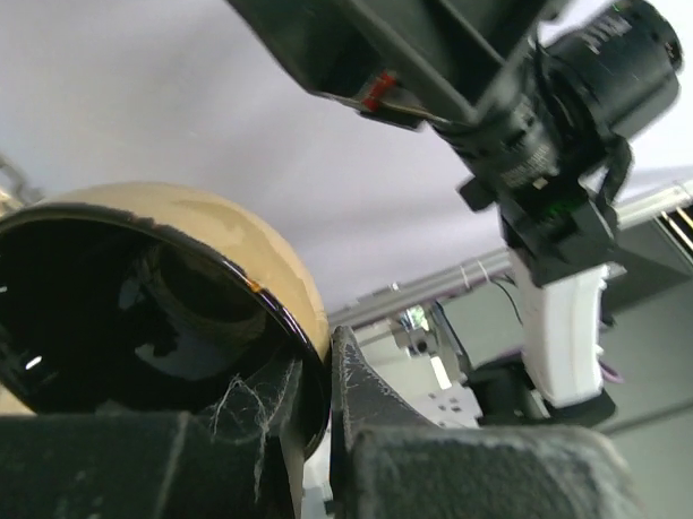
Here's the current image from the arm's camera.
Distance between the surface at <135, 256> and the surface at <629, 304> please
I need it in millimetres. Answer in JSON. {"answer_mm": 749}
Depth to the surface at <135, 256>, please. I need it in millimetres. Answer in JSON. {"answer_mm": 161}
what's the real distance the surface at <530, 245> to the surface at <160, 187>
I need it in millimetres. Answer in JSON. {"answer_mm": 260}
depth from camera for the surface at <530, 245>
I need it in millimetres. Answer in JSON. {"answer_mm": 308}
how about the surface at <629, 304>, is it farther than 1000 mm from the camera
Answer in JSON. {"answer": false}
